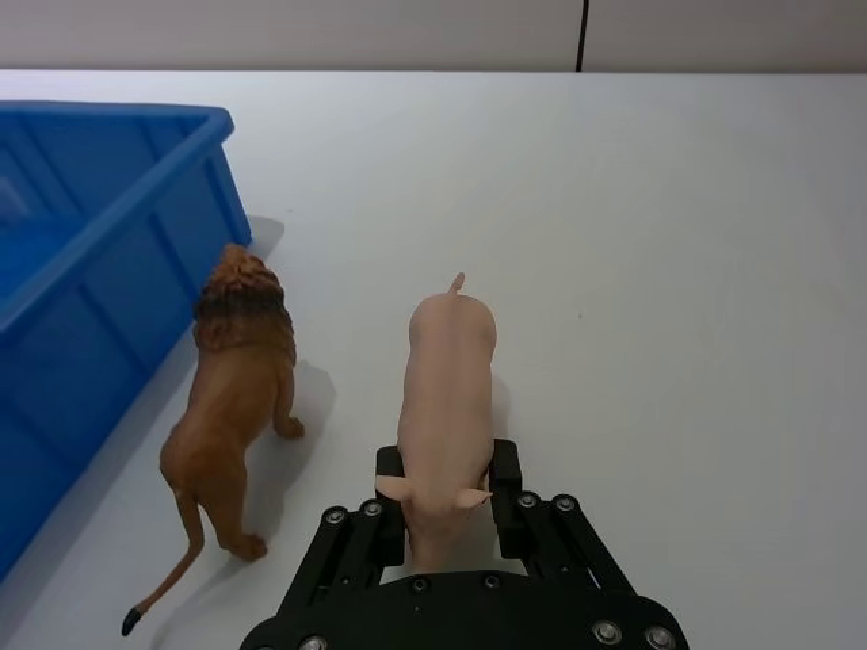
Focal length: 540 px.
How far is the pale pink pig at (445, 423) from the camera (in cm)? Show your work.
Physical span ≈ 2.9 cm
Opposite edges: (399, 416), (493, 432)
Span in pixels = √((493 − 399)² + (432 − 416)²) = 95 px
Depth = focal length × physical span / span in pixels = 540 × 2.9 / 95 = 16.5 cm
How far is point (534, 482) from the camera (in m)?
0.19
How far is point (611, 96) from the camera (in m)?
0.40
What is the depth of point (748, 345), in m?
0.23
